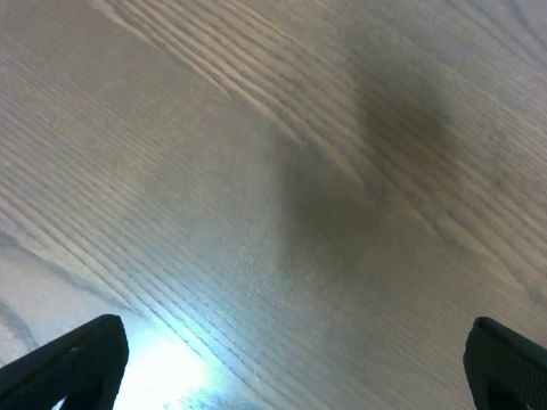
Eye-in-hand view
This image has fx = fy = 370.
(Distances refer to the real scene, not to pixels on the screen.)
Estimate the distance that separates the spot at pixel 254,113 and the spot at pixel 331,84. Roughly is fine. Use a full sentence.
From the spot at pixel 254,113 to the spot at pixel 331,84 it is 7 centimeters.

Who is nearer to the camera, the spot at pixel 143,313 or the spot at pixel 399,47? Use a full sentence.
In the comparison between the spot at pixel 143,313 and the spot at pixel 399,47, the closer to the camera is the spot at pixel 143,313.

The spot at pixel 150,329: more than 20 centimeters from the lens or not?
yes

